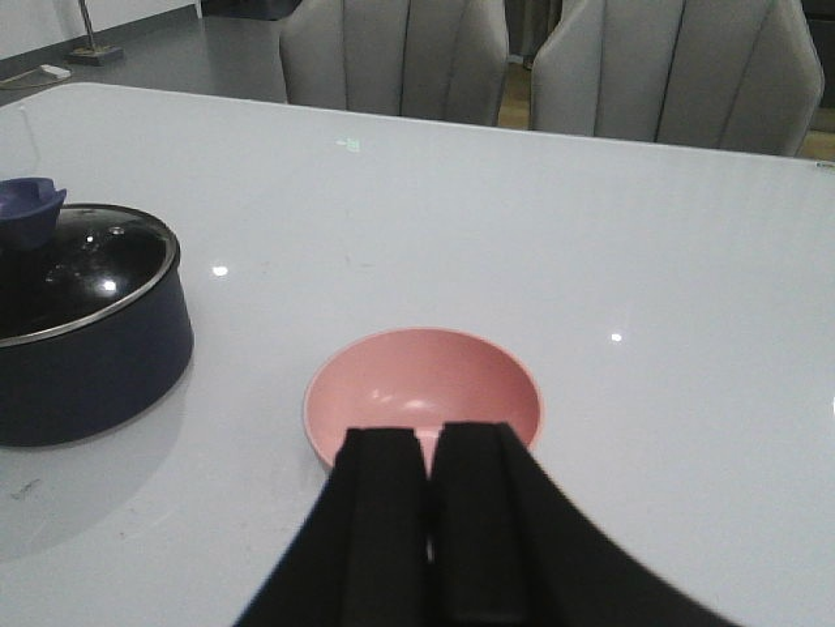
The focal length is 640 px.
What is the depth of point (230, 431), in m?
0.418
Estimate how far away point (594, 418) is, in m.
0.428
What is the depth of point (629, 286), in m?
0.560
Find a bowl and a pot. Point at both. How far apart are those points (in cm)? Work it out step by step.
Bowl: pixel (419, 379), depth: about 40.7 cm
Pot: pixel (97, 338), depth: about 37.3 cm
Difference across the image: about 18.8 cm
Depth difference = 40.7 - 37.3 = 3.4 cm
Total distance = sqrt(difference across the image^2 + depth difference^2) = sqrt(18.8^2 + 3.4^2) = 19.1 cm
